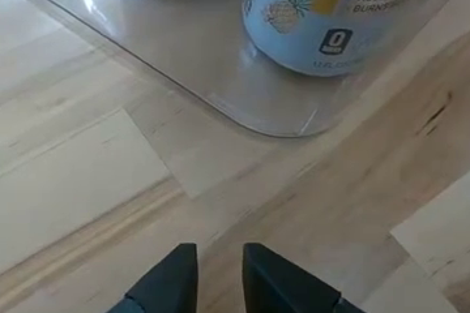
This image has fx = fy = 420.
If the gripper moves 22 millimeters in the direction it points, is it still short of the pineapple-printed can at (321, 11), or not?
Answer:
yes
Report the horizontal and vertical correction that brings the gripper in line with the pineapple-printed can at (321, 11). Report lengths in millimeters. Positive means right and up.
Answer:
(29, 63)
